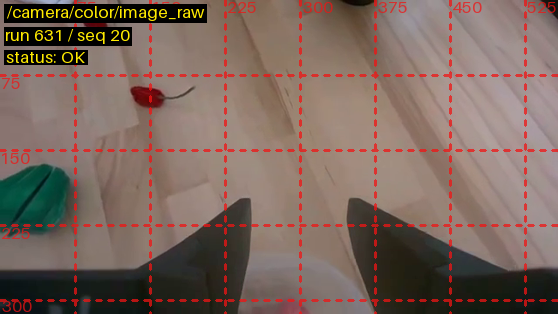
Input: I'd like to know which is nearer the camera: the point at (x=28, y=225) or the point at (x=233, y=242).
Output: the point at (x=233, y=242)
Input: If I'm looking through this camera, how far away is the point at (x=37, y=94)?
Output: 11.0 in
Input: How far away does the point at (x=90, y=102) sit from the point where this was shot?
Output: 11.0 in
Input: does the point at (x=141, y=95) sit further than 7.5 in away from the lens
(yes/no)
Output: yes
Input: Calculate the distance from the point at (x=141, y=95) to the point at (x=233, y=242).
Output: 9.7 in
